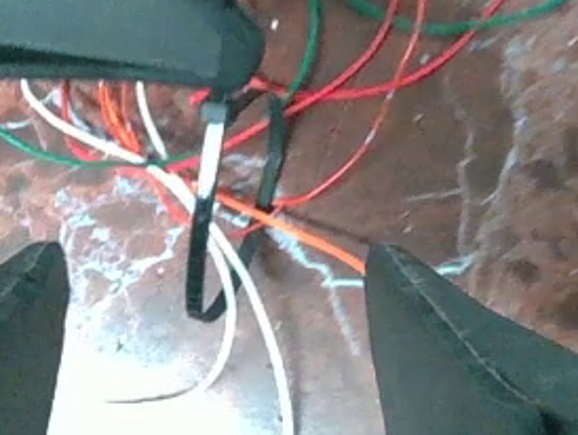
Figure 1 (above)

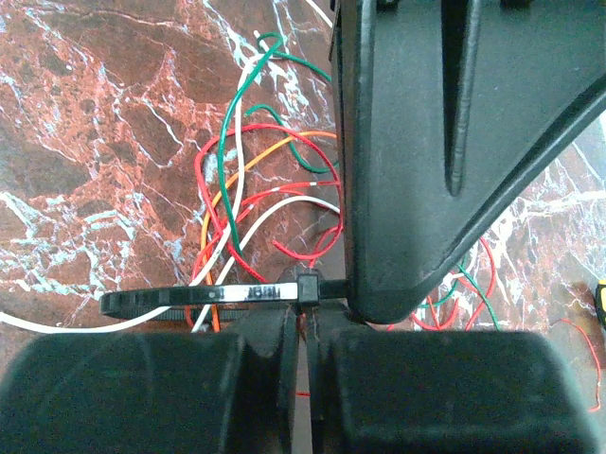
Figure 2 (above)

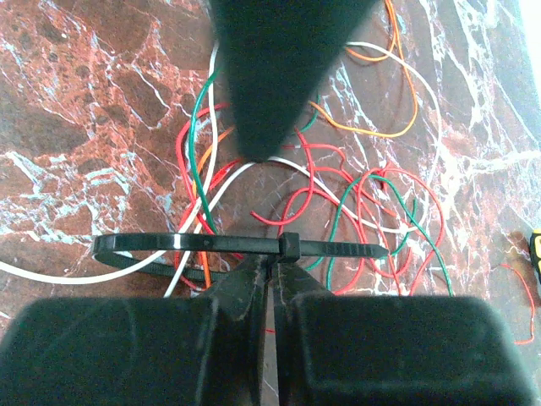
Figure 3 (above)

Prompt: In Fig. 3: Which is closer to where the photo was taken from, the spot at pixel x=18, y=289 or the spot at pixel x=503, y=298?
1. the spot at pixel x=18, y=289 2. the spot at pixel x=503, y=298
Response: 1

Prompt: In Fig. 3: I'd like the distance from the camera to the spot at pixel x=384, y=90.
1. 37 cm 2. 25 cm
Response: 2

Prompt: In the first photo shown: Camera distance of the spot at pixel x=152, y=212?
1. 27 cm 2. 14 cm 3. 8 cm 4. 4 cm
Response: 1

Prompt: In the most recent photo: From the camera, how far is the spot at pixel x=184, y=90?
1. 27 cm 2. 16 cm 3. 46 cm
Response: 2

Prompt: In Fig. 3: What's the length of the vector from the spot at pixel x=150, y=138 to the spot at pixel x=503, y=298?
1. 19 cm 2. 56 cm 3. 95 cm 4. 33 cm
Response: 4

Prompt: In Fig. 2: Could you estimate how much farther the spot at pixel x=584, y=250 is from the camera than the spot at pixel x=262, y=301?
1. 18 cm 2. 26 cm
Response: 2

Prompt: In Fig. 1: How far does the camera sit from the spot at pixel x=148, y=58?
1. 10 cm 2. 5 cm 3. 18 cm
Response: 3

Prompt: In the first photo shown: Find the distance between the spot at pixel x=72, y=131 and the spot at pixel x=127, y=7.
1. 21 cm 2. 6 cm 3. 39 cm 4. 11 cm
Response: 4

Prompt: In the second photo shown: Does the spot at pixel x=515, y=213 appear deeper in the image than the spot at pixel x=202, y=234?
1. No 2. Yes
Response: 2

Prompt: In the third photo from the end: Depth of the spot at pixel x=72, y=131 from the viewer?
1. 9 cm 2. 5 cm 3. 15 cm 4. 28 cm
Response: 4

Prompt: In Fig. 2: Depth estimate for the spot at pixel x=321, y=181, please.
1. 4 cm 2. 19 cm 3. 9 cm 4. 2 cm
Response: 2

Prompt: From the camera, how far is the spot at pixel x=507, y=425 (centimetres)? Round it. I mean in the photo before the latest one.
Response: 3 cm

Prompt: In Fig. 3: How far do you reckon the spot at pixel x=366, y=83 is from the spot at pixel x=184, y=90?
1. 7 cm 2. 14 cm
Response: 2

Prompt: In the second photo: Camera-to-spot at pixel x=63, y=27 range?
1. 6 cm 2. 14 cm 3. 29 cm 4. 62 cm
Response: 2

